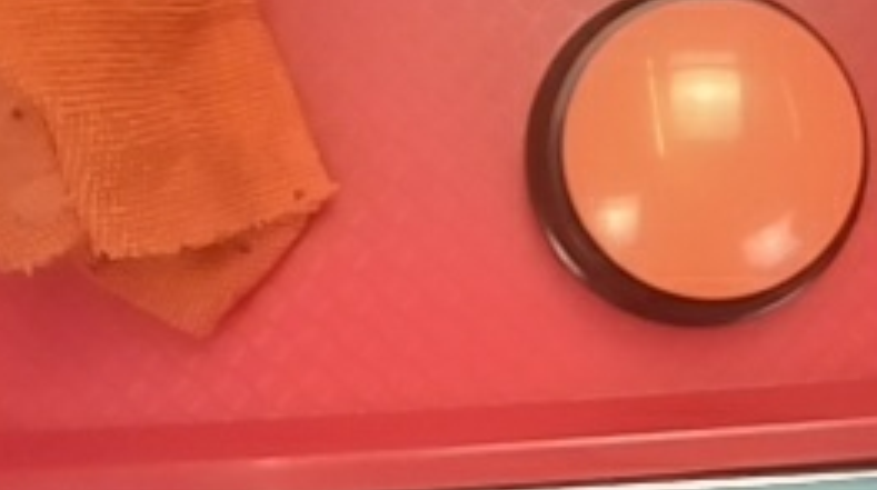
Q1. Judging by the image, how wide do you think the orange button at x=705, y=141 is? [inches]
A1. That'd be about 3 in.

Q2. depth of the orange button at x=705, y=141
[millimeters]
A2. I'd estimate 259 mm.

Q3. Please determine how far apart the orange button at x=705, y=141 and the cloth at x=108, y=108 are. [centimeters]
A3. Straight line: 13 cm.

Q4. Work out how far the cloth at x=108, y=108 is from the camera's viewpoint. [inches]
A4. I'd estimate 9 in.

